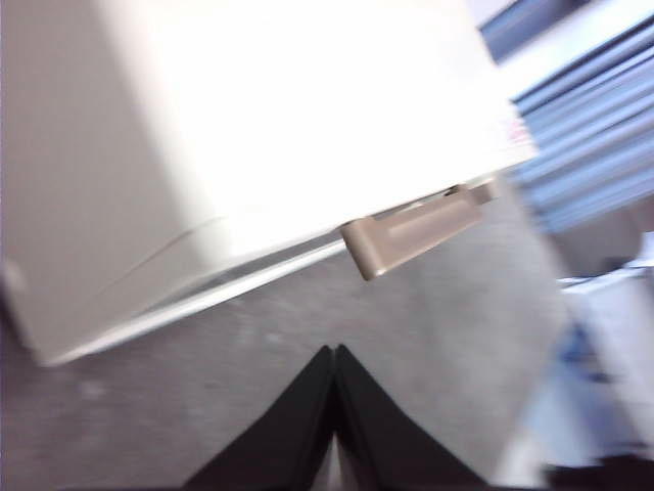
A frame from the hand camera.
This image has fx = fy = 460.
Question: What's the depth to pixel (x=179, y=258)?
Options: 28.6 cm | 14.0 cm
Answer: 14.0 cm

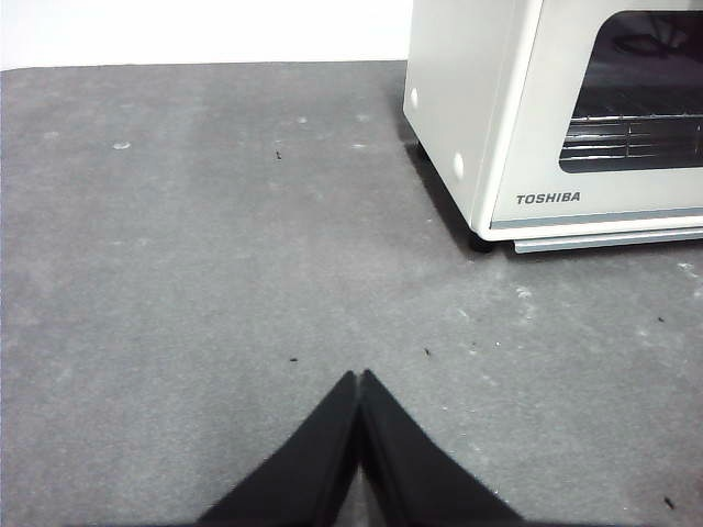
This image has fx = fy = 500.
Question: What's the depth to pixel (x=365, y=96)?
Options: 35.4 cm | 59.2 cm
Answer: 59.2 cm

